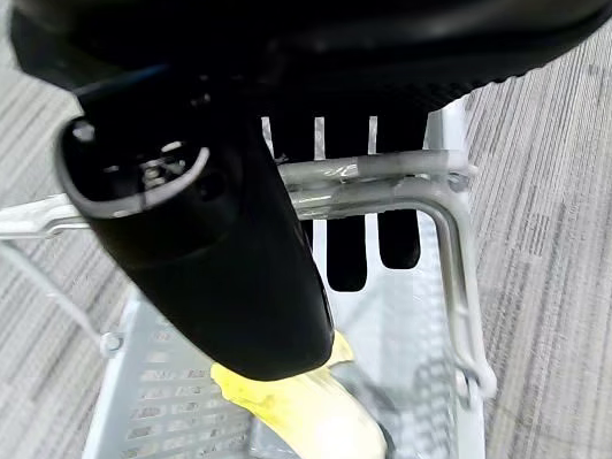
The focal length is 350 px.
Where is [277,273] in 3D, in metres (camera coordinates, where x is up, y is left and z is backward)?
(-0.008, 0.005, -0.062)

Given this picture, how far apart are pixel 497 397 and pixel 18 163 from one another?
1.27m

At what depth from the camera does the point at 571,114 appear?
0.71 meters

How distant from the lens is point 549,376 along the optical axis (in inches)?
20.73

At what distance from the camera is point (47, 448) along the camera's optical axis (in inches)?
25.89

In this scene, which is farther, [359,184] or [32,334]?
[32,334]

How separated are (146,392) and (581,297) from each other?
25.55 inches

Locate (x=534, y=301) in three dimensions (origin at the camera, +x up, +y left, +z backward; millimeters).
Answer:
(-122, -387, -574)

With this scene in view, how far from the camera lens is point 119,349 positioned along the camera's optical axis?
0.912ft

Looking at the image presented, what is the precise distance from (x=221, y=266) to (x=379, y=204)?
55 mm

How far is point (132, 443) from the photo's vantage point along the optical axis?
0.29m

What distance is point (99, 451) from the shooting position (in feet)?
0.85

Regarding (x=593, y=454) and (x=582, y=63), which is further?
(x=582, y=63)

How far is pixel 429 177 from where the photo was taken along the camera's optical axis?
99 millimetres

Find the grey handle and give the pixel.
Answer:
(379, 182)

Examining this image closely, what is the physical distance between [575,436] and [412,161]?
2.040 feet

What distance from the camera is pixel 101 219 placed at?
1.98 inches

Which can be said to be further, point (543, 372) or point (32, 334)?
point (32, 334)
